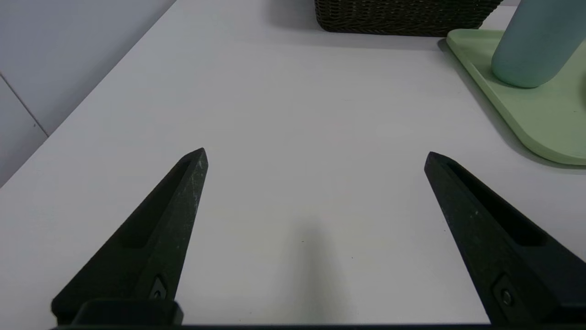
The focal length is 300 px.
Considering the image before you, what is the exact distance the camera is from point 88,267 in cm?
6.7

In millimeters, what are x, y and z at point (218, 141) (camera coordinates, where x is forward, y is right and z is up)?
(265, -67, 23)

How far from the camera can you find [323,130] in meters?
0.28

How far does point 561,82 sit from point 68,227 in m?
0.51

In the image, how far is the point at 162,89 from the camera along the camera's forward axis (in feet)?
1.05

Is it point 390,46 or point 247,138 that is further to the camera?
point 390,46

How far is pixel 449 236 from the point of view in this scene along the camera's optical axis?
0.20 metres

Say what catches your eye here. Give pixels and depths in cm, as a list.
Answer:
- cup [535, 43]: 30.1 cm

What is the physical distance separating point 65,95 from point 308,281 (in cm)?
30.5

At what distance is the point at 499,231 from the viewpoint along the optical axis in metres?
0.08

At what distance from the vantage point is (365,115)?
0.30 metres

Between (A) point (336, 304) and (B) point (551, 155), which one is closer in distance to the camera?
(A) point (336, 304)

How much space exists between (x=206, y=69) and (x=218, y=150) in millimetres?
147

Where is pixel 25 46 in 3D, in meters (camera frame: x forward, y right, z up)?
(0.253, -0.230, 0.105)

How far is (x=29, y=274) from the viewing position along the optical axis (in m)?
0.18

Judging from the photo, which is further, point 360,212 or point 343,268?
point 360,212

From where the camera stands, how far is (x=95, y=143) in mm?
261

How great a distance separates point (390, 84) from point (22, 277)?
35.9cm
